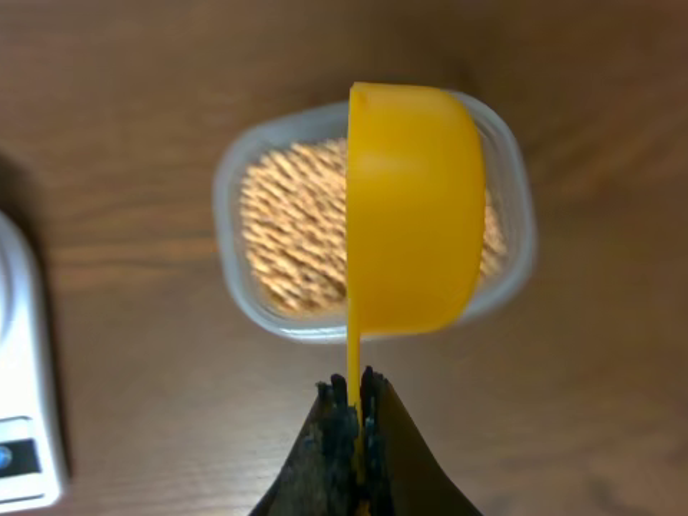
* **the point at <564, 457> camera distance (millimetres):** 296
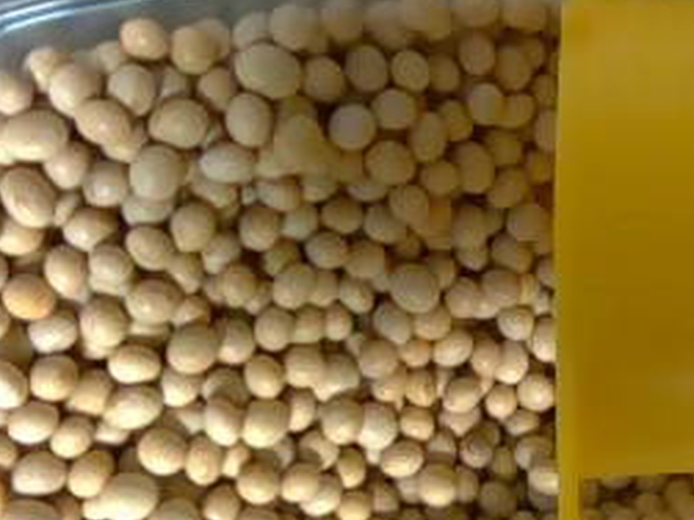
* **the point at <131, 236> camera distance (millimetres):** 133
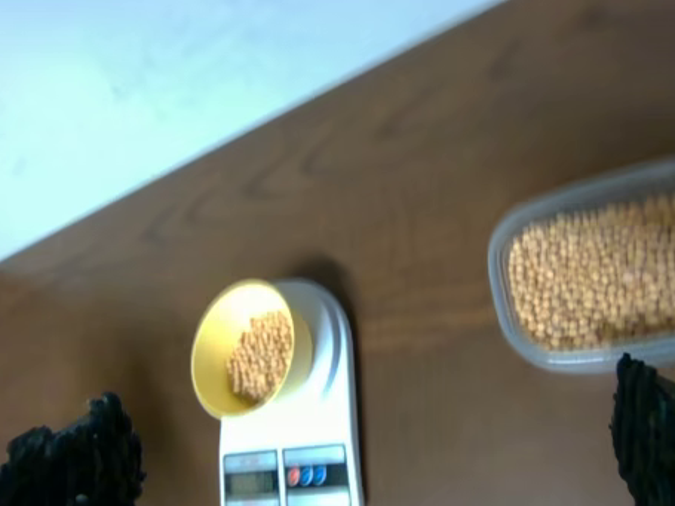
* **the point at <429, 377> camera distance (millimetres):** 411
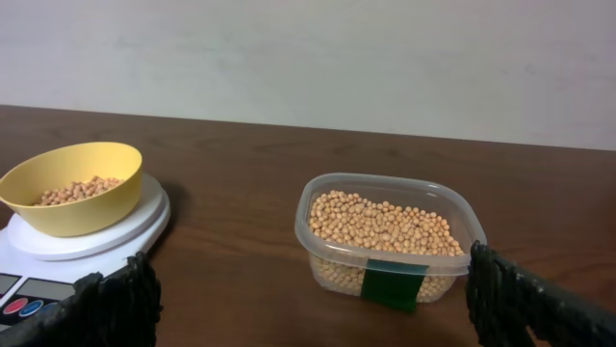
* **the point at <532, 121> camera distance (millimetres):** 557
